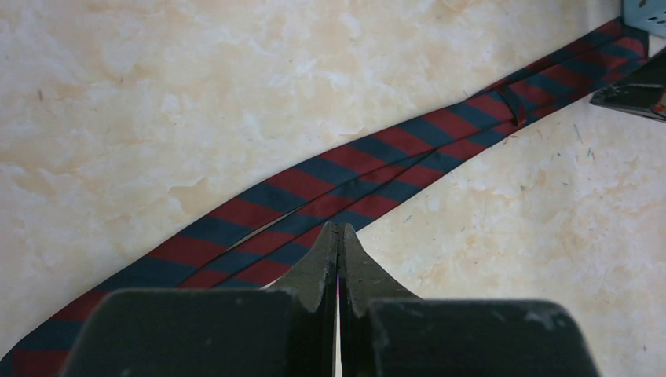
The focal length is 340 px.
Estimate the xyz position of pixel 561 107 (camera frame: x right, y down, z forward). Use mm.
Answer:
(251, -91, 379)

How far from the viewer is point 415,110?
0.333 m

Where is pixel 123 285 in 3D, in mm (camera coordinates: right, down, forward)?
(-165, 74, 258)

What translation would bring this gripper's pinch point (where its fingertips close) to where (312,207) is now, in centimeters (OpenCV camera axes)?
(-2.2, -0.3, 14.9)

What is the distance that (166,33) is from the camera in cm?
27.8

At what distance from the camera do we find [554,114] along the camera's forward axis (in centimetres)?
37.8

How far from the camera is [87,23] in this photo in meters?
0.264

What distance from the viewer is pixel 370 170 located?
314mm

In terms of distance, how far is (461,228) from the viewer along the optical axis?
33.8 cm

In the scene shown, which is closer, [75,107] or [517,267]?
[75,107]

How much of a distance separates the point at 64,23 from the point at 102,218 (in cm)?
15.4

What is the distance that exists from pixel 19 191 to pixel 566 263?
50.6cm

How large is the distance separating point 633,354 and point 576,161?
0.231 metres

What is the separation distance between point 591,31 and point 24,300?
61.4 centimetres

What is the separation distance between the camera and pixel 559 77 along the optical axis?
1.238ft

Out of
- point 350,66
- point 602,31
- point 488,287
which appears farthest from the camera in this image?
point 602,31

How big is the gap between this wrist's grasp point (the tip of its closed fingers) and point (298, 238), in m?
0.150

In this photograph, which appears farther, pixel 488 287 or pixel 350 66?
pixel 488 287

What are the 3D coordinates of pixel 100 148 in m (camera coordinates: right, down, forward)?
(-0.185, -0.031, 0.260)

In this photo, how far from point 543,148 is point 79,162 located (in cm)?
44.0

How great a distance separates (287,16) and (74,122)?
195mm

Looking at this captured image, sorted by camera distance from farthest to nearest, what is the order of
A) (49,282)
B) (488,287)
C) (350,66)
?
(488,287) > (350,66) > (49,282)

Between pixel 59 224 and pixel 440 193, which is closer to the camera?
pixel 59 224

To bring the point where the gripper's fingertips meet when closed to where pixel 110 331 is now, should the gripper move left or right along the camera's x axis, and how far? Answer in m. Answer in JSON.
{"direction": "left", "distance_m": 0.021}

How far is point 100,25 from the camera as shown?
266 millimetres

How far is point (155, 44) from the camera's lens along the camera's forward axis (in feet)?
0.904

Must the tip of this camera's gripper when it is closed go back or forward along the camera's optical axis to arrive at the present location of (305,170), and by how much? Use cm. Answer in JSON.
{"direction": "forward", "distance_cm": 15.1}
